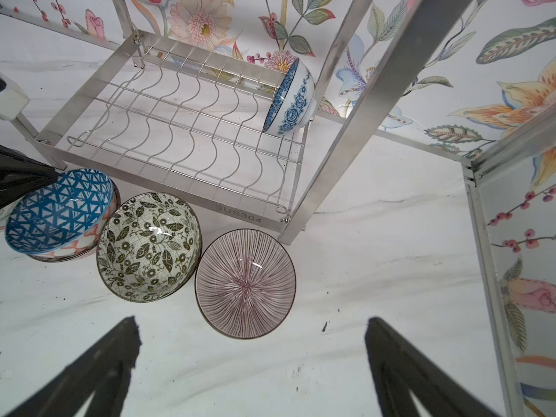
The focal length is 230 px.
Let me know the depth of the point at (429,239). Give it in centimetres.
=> 42.9 centimeters.
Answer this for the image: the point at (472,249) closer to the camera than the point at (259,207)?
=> No.
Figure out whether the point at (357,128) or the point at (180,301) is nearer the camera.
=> The point at (357,128).
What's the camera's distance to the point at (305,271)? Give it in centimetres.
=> 35.9 centimeters.
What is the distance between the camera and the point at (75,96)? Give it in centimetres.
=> 31.8 centimeters.
